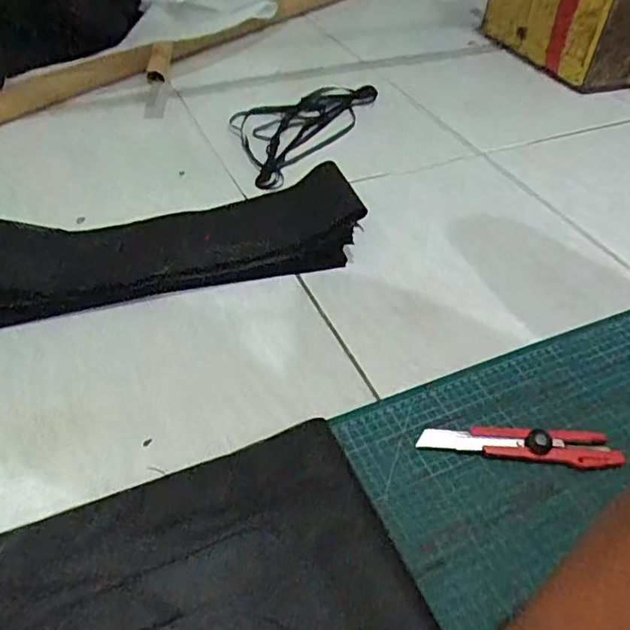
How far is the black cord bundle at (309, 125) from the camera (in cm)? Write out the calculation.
Edge pixels: (244, 150), (378, 93)
Real size parallel to the image plane ≈ 24.3 cm
Apparent size = √((378 − 244)² + (150 − 93)²) = 146 px
Focal length ≈ 560 px
Depth = focal length × real size ÷ apparent size = 560 × 24.3 ÷ 146 = 93.2 cm
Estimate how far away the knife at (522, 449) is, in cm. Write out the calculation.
Edge pixels: (420, 435), (625, 456)
Real size parallel to the image plane ≈ 18.9 cm
Apparent size = √((625 − 420)² + (456 − 435)²) = 206 px
Depth = focal length × real size ÷ apparent size = 560 × 18.9 ÷ 206 = 51.4 cm
